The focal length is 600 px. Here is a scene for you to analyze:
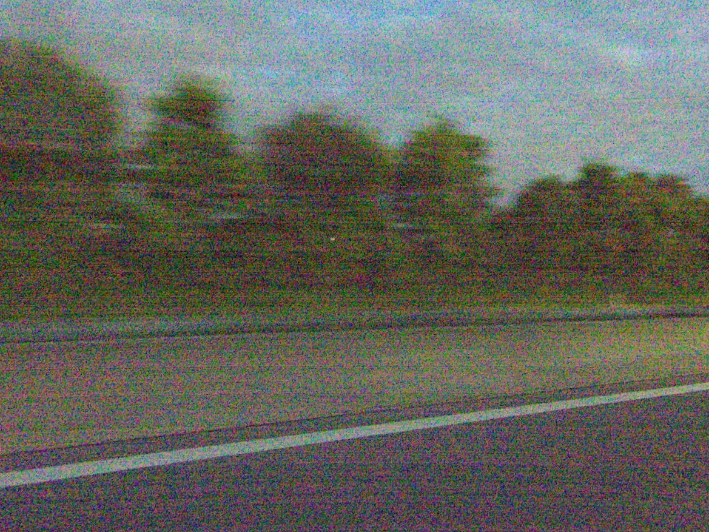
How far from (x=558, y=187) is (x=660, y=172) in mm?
14624

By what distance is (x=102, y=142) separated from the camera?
26.2m

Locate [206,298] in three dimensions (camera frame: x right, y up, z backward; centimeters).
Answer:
(-698, -149, -2882)

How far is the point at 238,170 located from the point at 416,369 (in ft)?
75.5

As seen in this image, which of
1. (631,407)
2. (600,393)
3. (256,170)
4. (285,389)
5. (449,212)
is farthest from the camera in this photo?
(449,212)

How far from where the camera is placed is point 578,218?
4016 centimetres

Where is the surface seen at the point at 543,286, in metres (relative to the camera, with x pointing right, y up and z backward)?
(12.78, -1.32, -39.49)

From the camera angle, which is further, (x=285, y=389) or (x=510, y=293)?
(x=510, y=293)

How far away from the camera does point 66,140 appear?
966 inches

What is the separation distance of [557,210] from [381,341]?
3495 cm

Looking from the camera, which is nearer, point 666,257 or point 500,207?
point 500,207

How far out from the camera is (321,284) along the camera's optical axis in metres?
32.3

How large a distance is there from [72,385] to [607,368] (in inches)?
252

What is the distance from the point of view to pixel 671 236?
1896 inches

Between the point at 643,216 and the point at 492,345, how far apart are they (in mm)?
39342

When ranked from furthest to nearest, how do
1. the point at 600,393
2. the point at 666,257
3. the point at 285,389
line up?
the point at 666,257 → the point at 600,393 → the point at 285,389

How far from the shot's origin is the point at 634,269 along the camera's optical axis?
144 feet

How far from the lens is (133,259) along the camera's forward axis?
28072 mm

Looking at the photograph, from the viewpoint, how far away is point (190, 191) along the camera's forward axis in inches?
1190

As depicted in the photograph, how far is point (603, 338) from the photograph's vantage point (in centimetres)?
797

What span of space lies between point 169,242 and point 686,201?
4010cm

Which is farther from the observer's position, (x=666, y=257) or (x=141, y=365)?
(x=666, y=257)

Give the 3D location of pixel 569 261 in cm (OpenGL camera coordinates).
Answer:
(1482, 32, -4030)
